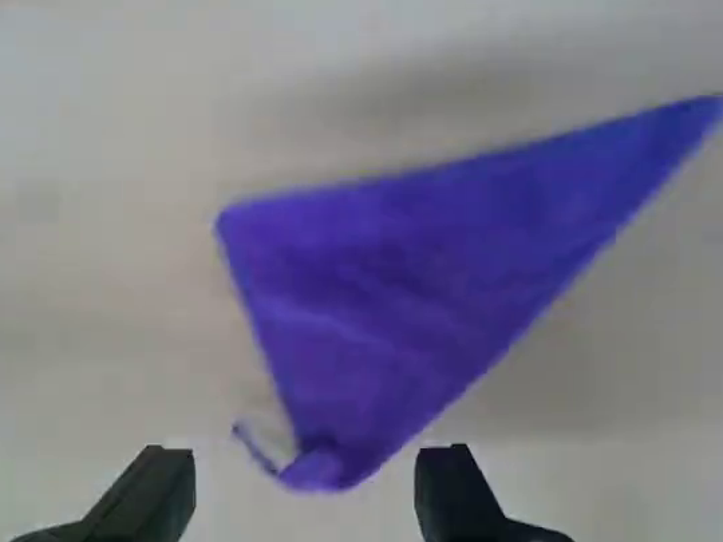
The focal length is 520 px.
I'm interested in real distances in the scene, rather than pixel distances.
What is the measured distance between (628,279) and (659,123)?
0.09 meters

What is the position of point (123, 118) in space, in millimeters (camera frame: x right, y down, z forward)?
(-140, -90, 302)

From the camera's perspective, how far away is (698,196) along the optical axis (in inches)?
11.10

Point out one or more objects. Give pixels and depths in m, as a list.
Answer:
- towel (433, 315): 0.336 m

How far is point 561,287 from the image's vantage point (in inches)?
12.41

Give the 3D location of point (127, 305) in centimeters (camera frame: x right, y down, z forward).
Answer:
(-16.9, 2.5, 36.7)

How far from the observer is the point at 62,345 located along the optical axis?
1.293 ft

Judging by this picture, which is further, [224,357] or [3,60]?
[224,357]

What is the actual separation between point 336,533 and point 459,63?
1.308 feet

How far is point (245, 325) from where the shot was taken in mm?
361

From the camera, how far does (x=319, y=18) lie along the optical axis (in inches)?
10.45

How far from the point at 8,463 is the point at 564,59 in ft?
1.86

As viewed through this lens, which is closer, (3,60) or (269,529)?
(3,60)

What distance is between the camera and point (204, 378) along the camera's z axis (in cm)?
38.9

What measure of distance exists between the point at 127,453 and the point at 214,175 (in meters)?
0.28

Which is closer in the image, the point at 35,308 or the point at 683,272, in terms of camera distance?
the point at 683,272

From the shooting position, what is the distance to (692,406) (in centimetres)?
34.5

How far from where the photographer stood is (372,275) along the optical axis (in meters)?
0.33
